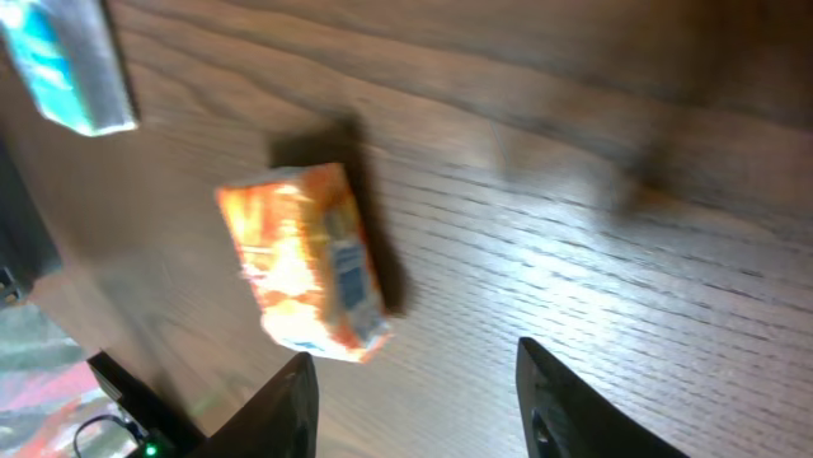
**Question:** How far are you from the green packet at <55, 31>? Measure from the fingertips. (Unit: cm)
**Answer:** Looks like 21.6 centimetres.

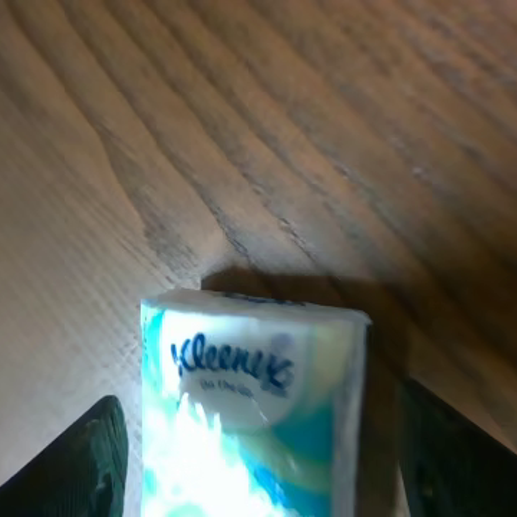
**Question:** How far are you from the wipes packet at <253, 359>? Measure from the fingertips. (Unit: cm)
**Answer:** Looks like 1.4 centimetres.

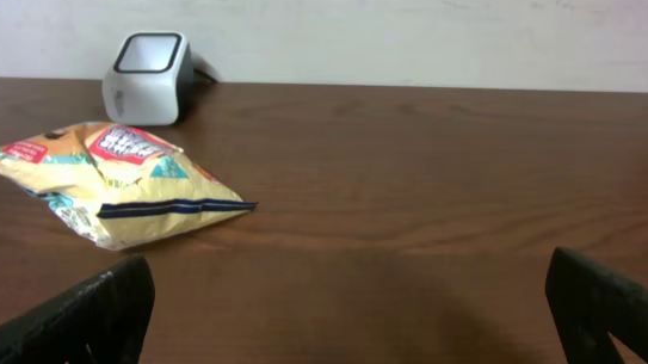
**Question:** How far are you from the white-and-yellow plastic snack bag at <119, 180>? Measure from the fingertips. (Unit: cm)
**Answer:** Looks like 27.1 centimetres.

